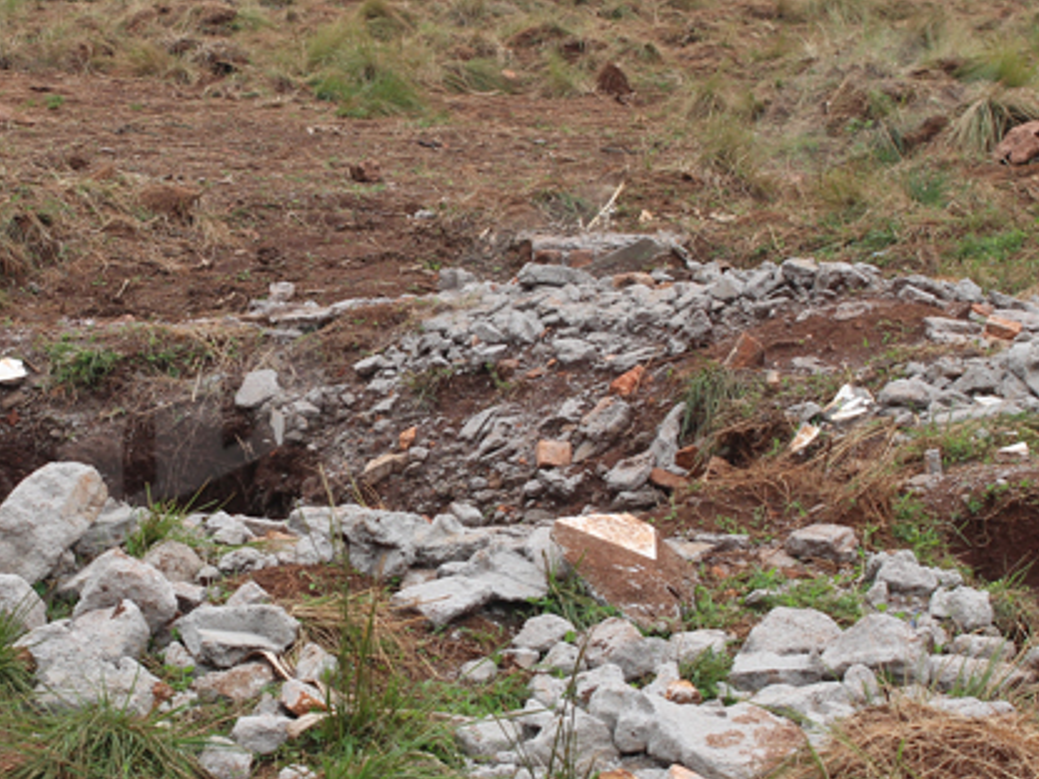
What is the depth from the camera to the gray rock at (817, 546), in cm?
321.5
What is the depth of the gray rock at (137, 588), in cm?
286.9
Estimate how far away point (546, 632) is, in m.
2.85
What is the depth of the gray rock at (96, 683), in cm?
253.3
